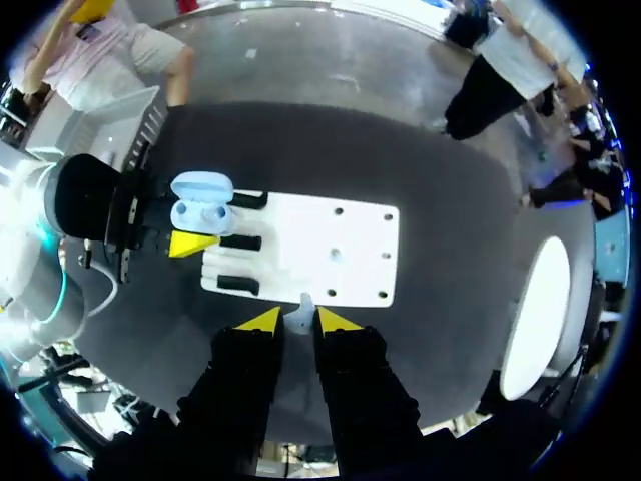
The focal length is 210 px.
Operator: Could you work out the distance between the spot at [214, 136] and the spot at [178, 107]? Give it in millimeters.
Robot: 145 mm
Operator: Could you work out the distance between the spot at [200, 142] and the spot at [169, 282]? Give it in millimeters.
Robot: 249 mm
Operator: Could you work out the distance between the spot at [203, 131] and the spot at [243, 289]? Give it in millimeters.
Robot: 288 mm
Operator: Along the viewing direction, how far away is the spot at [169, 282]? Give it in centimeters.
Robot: 29.4 cm
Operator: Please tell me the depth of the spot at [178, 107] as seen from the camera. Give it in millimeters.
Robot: 330 mm
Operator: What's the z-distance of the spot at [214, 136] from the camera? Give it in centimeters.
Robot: 32.4 cm
